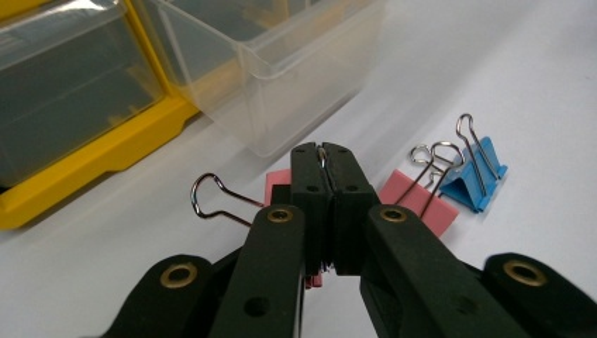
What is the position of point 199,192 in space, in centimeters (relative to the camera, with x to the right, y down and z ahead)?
(-6.6, 1.5, 20.2)

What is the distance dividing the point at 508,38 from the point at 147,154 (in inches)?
13.43

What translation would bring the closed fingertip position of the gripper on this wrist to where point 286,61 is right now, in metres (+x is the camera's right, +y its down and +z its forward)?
(-0.015, -0.047, 0.016)

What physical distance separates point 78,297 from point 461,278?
19.1 centimetres

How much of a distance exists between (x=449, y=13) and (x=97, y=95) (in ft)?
1.116

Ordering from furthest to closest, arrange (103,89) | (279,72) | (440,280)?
(103,89), (279,72), (440,280)

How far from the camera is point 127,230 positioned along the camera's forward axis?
18.7 centimetres

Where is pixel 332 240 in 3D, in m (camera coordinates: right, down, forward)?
(0.010, 0.020, 0.086)

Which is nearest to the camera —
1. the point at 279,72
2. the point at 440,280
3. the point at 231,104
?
the point at 440,280

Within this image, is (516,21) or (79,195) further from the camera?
(516,21)

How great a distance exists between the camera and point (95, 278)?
0.170 meters

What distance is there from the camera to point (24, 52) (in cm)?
14.5

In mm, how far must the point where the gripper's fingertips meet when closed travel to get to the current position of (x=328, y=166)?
11

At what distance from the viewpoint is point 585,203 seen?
18.4 cm

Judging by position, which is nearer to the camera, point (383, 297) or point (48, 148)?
point (383, 297)

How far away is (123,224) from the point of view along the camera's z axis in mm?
190

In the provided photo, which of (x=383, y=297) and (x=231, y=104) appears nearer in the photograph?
(x=383, y=297)

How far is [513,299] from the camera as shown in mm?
53

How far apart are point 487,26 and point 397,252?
1.118 ft

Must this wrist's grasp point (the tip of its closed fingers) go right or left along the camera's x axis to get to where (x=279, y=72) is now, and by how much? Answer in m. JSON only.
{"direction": "left", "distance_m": 0.018}

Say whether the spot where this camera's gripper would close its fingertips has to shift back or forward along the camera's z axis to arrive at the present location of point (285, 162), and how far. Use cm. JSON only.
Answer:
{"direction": "forward", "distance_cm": 10.3}

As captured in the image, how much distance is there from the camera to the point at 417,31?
1.006 ft

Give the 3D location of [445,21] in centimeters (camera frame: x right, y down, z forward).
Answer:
(15.3, -15.3, 31.5)

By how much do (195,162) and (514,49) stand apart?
301 millimetres

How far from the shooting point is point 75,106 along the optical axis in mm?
184

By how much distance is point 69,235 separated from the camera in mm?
187

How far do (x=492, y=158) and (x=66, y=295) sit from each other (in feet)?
0.856
